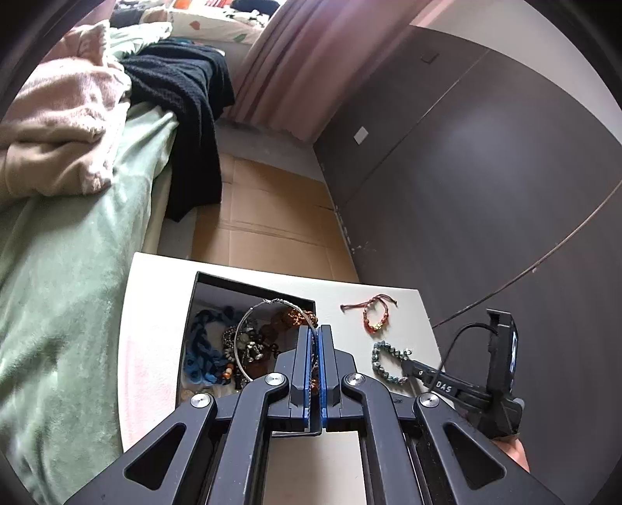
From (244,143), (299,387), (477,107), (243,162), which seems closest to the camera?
(299,387)

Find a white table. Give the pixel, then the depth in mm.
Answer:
(156, 350), 162 mm

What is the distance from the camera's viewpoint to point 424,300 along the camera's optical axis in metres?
0.753

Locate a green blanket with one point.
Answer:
(70,272)

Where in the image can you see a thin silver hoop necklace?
(243,326)

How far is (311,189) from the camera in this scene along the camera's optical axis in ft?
4.070

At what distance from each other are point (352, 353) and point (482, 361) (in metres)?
0.546

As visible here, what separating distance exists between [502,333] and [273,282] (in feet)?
0.831

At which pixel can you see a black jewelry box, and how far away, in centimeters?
[202, 280], 16.9 centimeters

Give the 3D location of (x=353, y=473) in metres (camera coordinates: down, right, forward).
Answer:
(0.215, 0.042, 0.183)

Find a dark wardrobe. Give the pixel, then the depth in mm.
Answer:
(486, 175), 574 mm

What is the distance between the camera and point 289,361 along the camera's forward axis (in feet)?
0.310

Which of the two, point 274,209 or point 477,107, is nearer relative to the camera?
point 477,107

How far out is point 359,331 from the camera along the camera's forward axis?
0.968 ft

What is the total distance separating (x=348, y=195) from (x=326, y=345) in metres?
1.156

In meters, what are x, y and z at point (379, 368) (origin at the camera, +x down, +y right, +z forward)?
(0.124, 0.084, 0.276)

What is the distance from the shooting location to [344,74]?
3.378 ft

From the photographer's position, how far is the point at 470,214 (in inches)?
24.75

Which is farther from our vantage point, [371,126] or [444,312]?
[371,126]

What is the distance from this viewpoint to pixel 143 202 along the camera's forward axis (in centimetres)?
25.4

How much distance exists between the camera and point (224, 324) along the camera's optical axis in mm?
206

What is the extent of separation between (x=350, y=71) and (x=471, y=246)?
1167 mm
